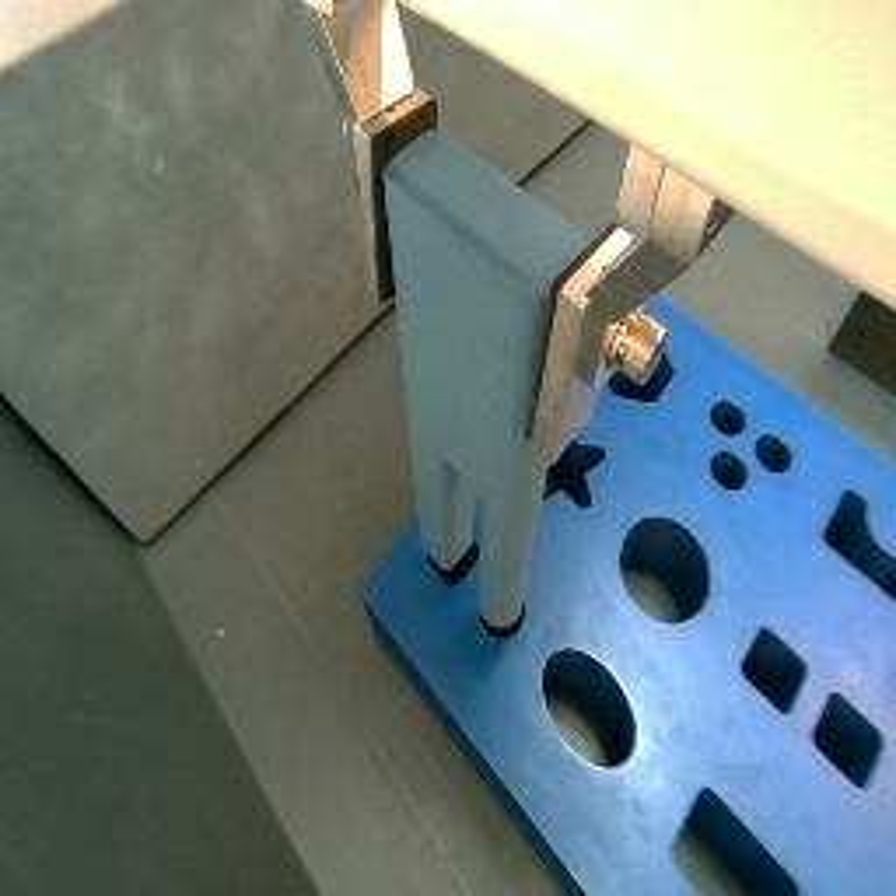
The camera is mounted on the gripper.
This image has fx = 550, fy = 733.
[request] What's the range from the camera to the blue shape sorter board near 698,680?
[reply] It's roughly 9.6 inches from the lens.
